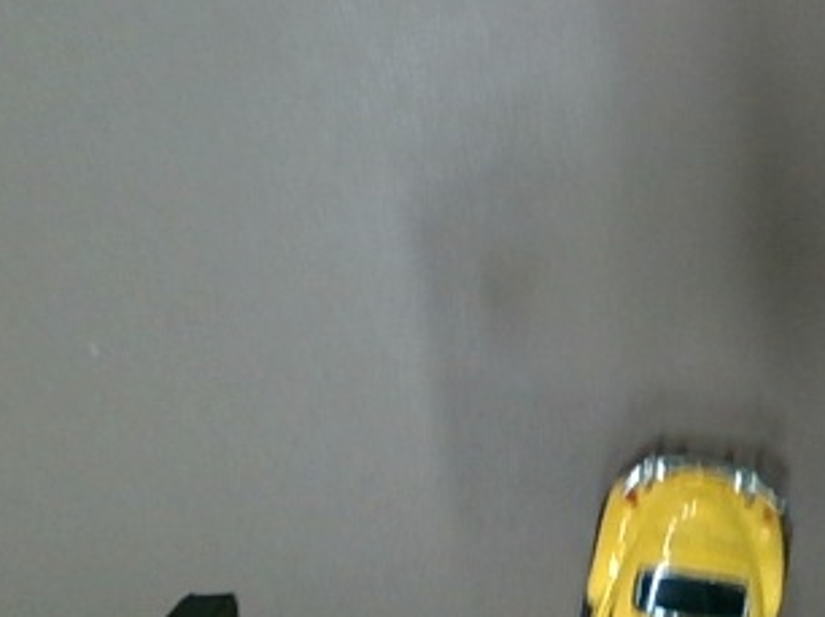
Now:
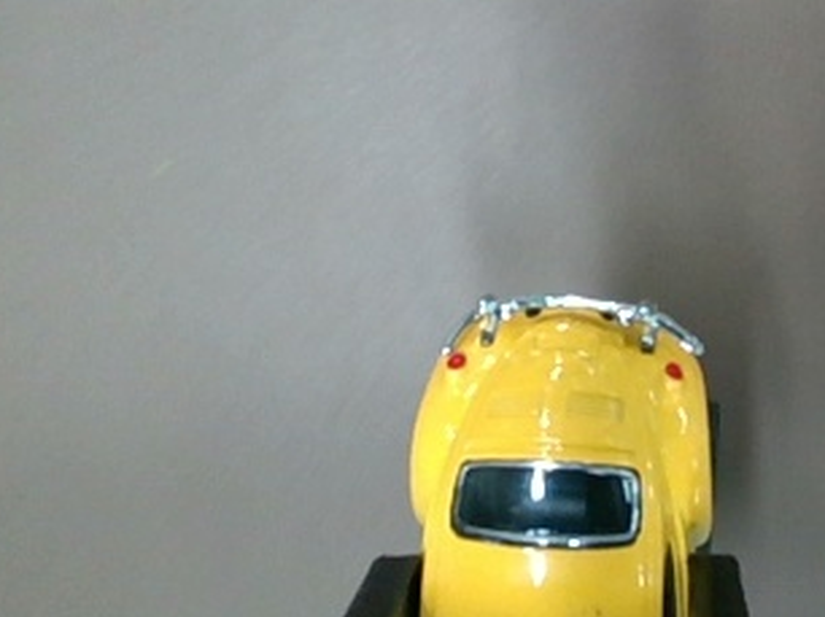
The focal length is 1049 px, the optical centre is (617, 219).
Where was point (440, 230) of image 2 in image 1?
[406, 421]
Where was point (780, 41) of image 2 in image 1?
[789, 244]
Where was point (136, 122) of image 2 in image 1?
[84, 287]
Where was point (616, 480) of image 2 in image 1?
moved
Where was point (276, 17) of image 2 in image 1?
[236, 185]
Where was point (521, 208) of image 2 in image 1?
[494, 404]
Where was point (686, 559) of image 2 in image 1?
moved
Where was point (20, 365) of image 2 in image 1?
out of view
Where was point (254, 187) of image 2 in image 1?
[208, 363]
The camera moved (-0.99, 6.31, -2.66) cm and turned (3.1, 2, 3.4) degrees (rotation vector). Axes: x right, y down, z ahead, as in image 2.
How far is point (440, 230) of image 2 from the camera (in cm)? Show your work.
Same point in image 1: (406, 421)
Lens distortion: small
With the camera's turn undone = (406, 421) rotated by (-3.1, -2, -3.4) degrees = (379, 496)
Shift in y = 496 - 230 = 266 px
Pixels from centre = 496 - 219 = 277 px
Depth = (focal length * move down - pixels from centre * move ahead) / shift = (1049 * 6.31 - 277 * (-2.66)) / 266 = (6619.19 - (-736.82)) / 266 = 7356.01 / 266 = 27.7 cm
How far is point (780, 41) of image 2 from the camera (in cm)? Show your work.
Same point in image 1: (789, 244)
Lens distortion: small
With the camera's turn undone = (789, 244) rotated by (-3.1, -2, -3.4) degrees = (755, 291)
Shift in y = 291 - 41 = 250 px
Pixels from centre = 291 - 219 = 72 px
Depth = (focal length * move down - pixels from centre * move ahead) / shift = (1049 * 6.31 - 72 * (-2.66)) / 250 = (6619.19 - (-191.52)) / 250 = 6810.71 / 250 = 27.2 cm
